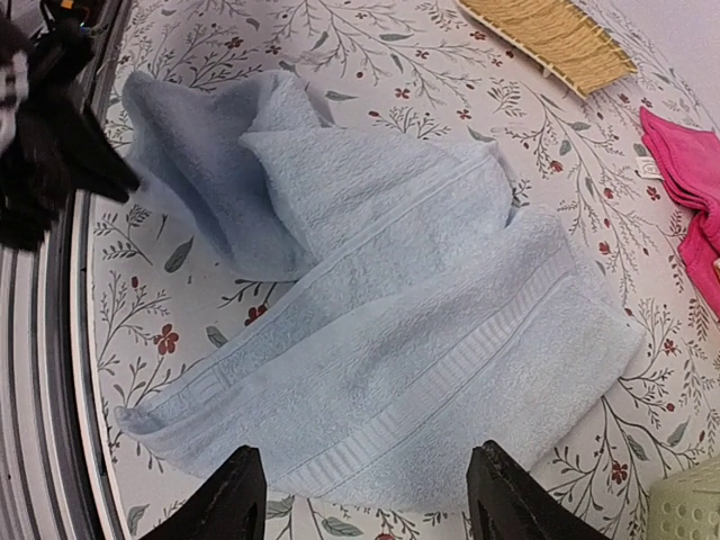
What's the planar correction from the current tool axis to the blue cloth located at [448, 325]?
right 5.1 centimetres, down 4.1 centimetres
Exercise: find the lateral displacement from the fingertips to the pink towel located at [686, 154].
right 32.5 centimetres
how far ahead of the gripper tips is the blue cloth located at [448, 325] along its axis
12.7 centimetres
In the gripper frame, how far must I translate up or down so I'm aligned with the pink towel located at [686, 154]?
up 7.2 centimetres
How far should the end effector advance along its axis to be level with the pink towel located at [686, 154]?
23.4 centimetres
